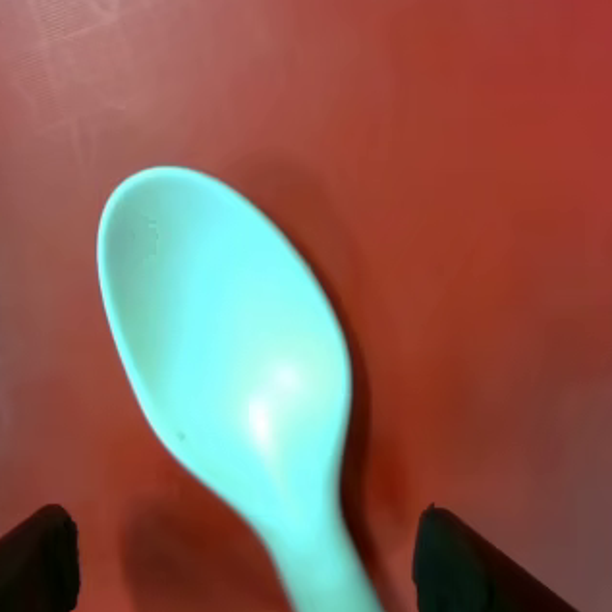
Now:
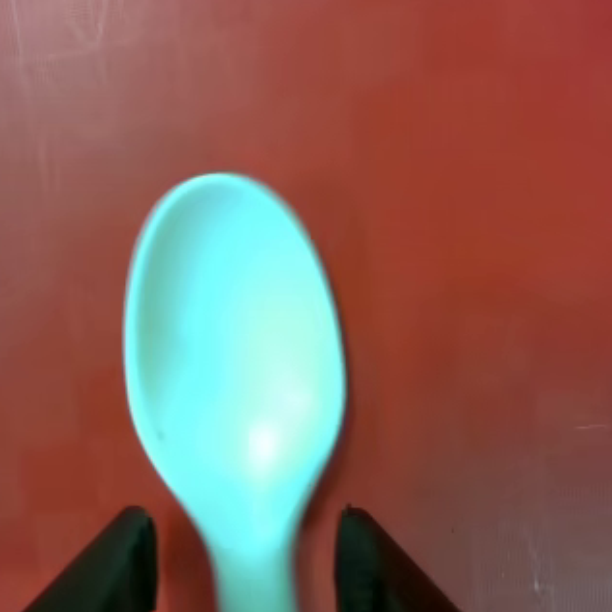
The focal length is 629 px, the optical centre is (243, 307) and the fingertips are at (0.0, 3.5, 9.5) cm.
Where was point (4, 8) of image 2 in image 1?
out of view
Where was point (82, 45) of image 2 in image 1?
[97, 20]
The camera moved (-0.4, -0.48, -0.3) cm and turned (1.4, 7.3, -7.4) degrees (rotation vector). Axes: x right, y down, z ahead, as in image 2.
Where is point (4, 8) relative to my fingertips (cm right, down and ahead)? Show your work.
In image 1: out of view, so can't triangulate
Depth ~ 10.2 cm
Right of the camera = (x - centre x) * depth / focal length = (4 - 243) * 10.2 / 629 = -3.9 cm
Down from the camera = (y - centre y) * depth / focal length = (8 - 307) * 10.2 / 629 = -4.8 cm
Offset = (right, down, depth) - fingertips = (-3.9, -4.8, 10.2) - (0.0, 3.5, 9.5) = (-3.9, -8.3, 0.7) cm
Would the fingertips close on that exact spot? no
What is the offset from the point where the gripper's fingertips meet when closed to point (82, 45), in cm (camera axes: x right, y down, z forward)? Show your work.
In image 1: (97, 20)
Lens distortion: small
With the camera's turn undone = (97, 20) rotated by (-1.4, -7.3, 7.4) degrees = (51, 7)
Shift in y = 7 - 45 = -38 px
Pixels from centre = 7 - 307 = -300 px
Depth = (focal length * move down - pixels from centre * move ahead) / shift = (629 * (-0.48) - (-300) * (-0.3)) / (-38) = (-301.92 - 90) / (-38) = -391.92 / (-38) = 10.3 cm
Right of the camera = (x - centre x) * depth / focal length = (82 - 243) * 10.3 / 629 = -2.6 cm
Down from the camera = (y - centre y) * depth / focal length = (45 - 307) * 10.3 / 629 = -4.3 cm
Offset = (right, down, depth) - fingertips = (-2.6, -4.3, 10.3) - (0.0, 3.5, 9.5) = (-2.6, -7.8, 0.8) cm
Would the fingertips close on that exact spot? no
